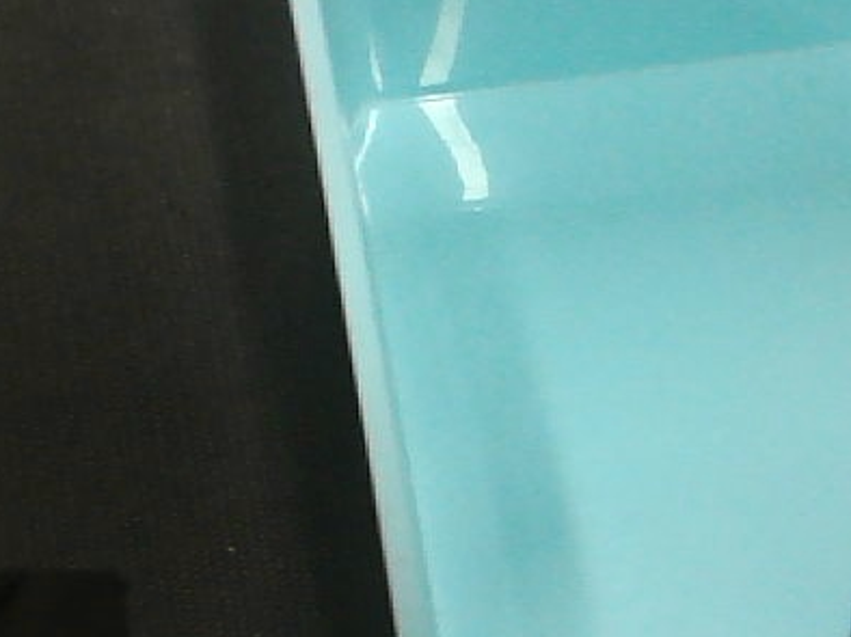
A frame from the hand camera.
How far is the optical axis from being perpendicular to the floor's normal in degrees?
72
